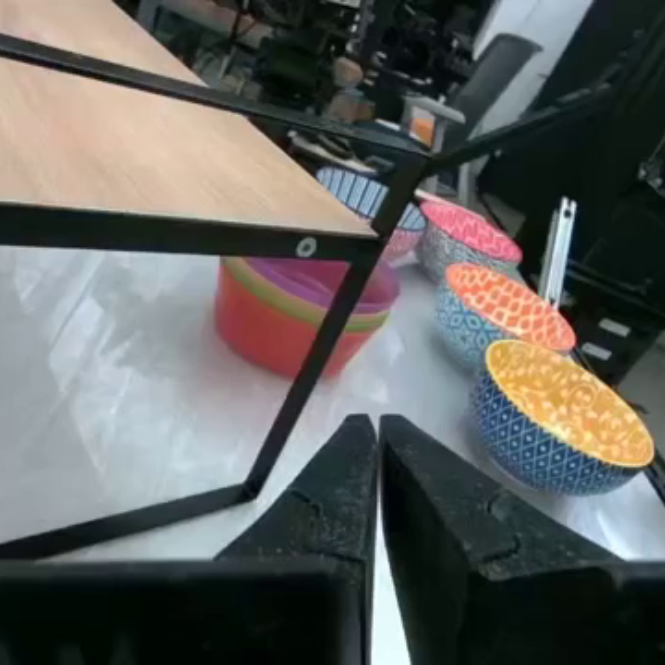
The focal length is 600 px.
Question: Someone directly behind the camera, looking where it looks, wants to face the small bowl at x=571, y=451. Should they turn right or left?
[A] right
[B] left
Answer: [A] right

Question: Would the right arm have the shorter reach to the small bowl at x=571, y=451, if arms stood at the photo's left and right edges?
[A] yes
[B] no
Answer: [A] yes

